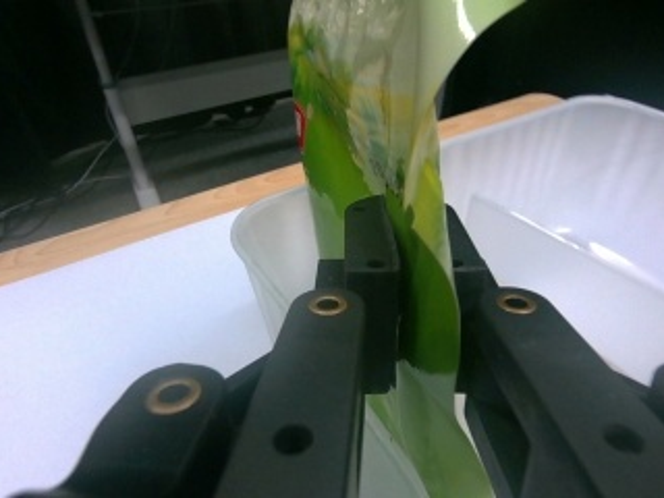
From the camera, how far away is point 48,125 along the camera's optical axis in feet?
5.587

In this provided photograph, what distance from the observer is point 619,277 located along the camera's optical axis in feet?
0.590

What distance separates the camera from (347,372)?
61 millimetres

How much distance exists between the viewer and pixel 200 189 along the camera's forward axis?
1645mm

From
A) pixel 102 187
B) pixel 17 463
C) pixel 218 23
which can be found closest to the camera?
pixel 17 463

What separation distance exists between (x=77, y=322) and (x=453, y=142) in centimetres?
22.6

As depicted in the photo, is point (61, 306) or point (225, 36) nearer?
point (61, 306)

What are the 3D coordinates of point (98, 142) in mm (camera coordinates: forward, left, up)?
(1838, 910, 420)

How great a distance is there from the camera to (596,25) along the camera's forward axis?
1.022 metres

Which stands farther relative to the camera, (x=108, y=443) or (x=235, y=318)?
(x=235, y=318)

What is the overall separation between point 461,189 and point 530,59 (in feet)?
3.972

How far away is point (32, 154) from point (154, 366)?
1.438 metres

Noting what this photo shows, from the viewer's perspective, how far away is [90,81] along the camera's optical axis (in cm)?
166.2

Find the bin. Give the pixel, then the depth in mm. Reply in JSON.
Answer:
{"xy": [654, 208], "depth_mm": 243}

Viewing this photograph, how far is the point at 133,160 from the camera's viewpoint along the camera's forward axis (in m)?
1.537

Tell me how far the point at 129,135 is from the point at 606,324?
155.5cm

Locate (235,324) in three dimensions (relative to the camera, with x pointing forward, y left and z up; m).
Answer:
(0.255, 0.053, -0.042)

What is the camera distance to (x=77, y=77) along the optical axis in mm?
1673
